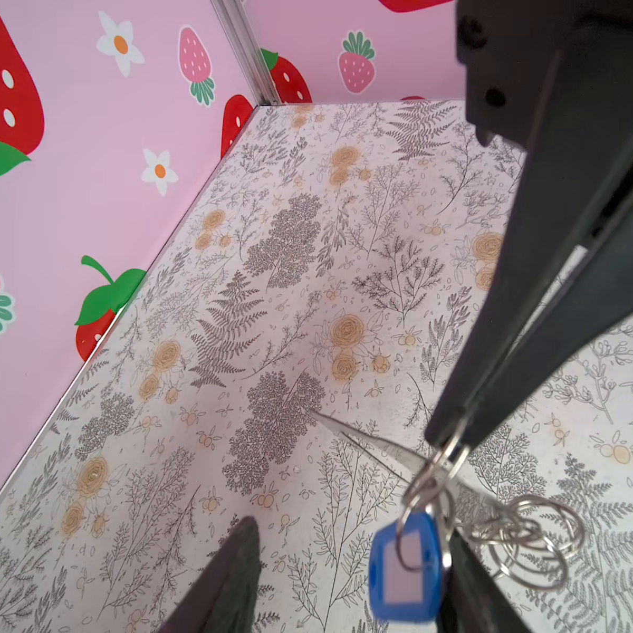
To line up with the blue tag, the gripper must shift right.
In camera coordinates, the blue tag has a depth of 0.08m.
